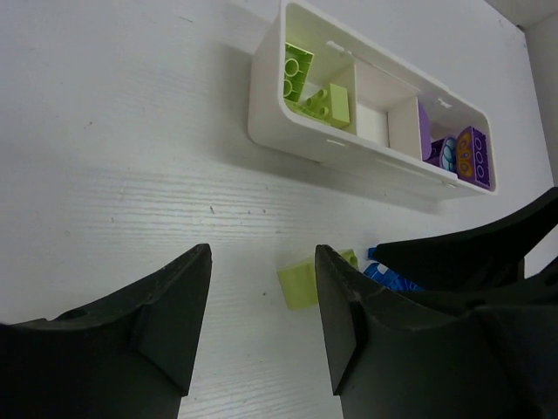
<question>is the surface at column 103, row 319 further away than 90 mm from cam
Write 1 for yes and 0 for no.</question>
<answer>0</answer>
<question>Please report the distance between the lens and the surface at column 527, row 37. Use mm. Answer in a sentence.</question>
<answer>Seen from the camera, the surface at column 527, row 37 lies at a depth of 706 mm.</answer>
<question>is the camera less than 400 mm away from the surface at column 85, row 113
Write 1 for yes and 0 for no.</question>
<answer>1</answer>
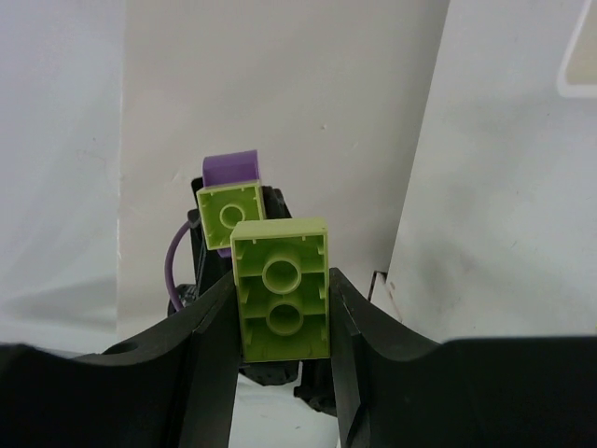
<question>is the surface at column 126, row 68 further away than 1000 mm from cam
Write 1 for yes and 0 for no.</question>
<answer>0</answer>
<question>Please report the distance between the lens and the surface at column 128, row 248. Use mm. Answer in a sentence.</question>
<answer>Seen from the camera, the surface at column 128, row 248 lies at a depth of 771 mm.</answer>
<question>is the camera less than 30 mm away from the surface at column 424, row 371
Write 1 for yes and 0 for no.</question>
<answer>0</answer>
